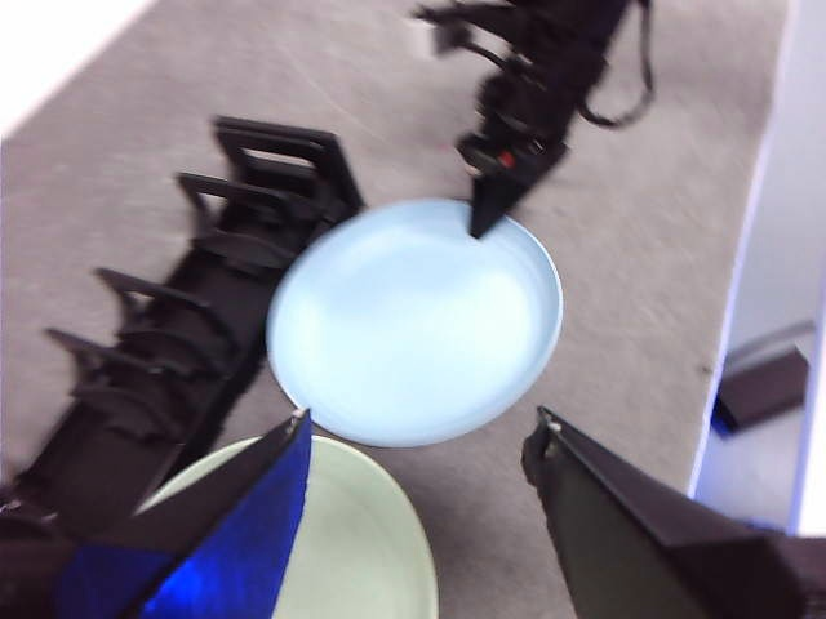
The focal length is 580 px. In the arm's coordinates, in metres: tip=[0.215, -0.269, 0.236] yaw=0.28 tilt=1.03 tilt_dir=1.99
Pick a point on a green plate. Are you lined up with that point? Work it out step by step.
Green plate: at (359, 560)
Where the gripper would land, going straight down: (527, 617)
Offset right in the image ≈ -0.092 m
Offset up in the image ≈ 0.033 m
Image right, in the arm's axes = (cos(yaw), sin(yaw)) = (cos(0.28), sin(0.28)) = (0.961, 0.276)
Image up, in the arm's axes = (-sin(yaw), cos(yaw)) = (-0.276, 0.961)
Move = offset right × image right + offset up × image up = -0.092 × (0.961, 0.276) + 0.033 × (-0.276, 0.961) = (-0.098, 0.006) m
New position = tip + move = (0.215, -0.269) + (-0.098, 0.006) = (0.117, -0.263) m
Length of the move = √((-0.098)² + 0.006²) = 0.098 m
Lined up (within 0.02 m)? 0.098 ≥ 0.02, so no
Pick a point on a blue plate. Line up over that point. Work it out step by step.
Blue plate: at (411, 328)
Where the gripper would land, going straight down: (527, 617)
Offset right in the image ≈ -0.060 m
Offset up in the image ≈ 0.187 m
Image right, in the arm's axes = (cos(yaw), sin(yaw)) = (cos(0.28), sin(0.28)) = (0.961, 0.276)
Image up, in the arm's axes = (-sin(yaw), cos(yaw)) = (-0.276, 0.961)
Move = offset right × image right + offset up × image up = -0.060 × (0.961, 0.276) + 0.187 × (-0.276, 0.961) = (-0.109, 0.163) m
New position = tip + move = (0.215, -0.269) + (-0.109, 0.163) = (0.106, -0.106) m
Length of the move = √((-0.109)² + 0.163²) = 0.196 m
Lined up already (within 0.02 m)? 0.196 ≥ 0.02, so no
